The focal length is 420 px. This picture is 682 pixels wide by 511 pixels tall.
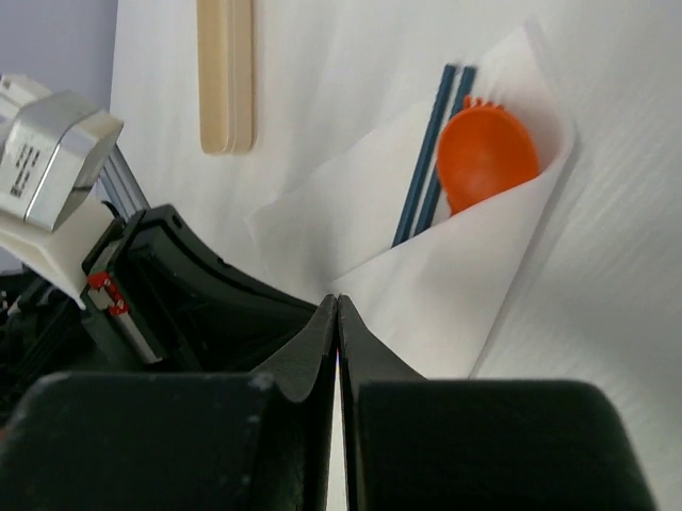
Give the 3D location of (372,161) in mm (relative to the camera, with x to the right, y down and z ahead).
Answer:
(15, -48, 215)

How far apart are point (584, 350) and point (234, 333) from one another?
0.152m

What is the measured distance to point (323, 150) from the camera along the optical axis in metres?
0.245

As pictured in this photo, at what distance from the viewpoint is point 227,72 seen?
280mm

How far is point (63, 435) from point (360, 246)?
0.200 meters

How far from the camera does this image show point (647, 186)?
0.129m

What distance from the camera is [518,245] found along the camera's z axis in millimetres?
158

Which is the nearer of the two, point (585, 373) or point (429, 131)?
point (585, 373)

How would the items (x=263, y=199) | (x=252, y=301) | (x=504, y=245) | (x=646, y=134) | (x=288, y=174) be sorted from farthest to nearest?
(x=263, y=199), (x=288, y=174), (x=252, y=301), (x=504, y=245), (x=646, y=134)

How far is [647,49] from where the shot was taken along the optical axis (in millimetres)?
126

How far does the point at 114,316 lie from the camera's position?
169 mm

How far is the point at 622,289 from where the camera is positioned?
13.6cm

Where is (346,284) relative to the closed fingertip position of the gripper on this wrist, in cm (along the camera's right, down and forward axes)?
(0.5, -0.1, 8.9)

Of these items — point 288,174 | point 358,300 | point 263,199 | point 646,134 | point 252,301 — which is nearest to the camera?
point 646,134

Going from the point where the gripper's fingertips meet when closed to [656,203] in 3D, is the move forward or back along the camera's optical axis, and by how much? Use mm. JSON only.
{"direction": "back", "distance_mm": 22}

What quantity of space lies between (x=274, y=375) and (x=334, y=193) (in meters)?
0.172

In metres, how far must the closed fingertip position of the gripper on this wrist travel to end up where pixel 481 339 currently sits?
0.070

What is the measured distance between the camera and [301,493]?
2.37 inches

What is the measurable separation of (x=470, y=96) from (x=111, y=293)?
16.5 centimetres

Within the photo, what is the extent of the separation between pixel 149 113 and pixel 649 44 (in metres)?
0.477

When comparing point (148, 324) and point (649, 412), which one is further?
point (148, 324)

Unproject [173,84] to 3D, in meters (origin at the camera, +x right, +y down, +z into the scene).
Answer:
(-0.169, -0.170, 0.412)

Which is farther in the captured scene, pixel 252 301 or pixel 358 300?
pixel 358 300

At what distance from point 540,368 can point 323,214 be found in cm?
14.3

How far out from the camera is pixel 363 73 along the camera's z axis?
215 millimetres

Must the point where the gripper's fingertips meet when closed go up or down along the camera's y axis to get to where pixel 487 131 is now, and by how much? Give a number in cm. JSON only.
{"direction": "up", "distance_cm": 6.2}

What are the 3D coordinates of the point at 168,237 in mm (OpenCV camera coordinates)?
(-79, -8, 188)
